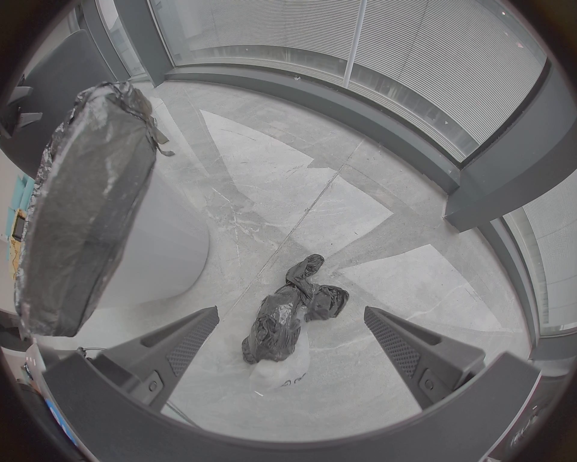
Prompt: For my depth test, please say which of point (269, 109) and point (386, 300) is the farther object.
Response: That's point (269, 109).

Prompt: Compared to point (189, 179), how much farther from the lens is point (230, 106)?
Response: I'd say 56 mm.

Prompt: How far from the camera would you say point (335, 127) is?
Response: Estimated at 295 mm.

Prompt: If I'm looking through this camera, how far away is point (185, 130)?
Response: That's 353 mm.

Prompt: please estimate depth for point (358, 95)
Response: About 264 mm from the camera.

